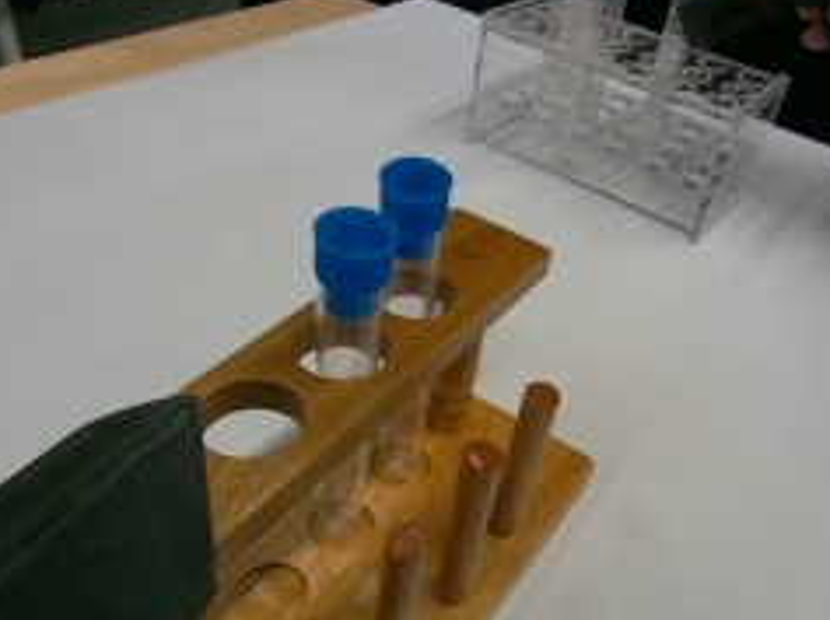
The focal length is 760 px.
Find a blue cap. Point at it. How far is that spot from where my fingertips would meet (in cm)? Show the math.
Where the fingertips would meet: at (565, 450), depth ≈ 11.4 cm
Blue cap: at (415, 180), depth ≈ 17.1 cm
Forward = object depth − fingertip depth = 17.1 − 11.4 = 5.7 cm
Right of the fingertips ≈ -2.9 cm
Down from the fingertips ≈ -5.7 cm
Distance = √(forward² + right² + down²) = √(5.7² + (-2.9)² + (-5.7)²) = 8.6 cm
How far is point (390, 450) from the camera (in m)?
0.237
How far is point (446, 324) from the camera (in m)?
0.190
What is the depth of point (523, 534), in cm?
23.6
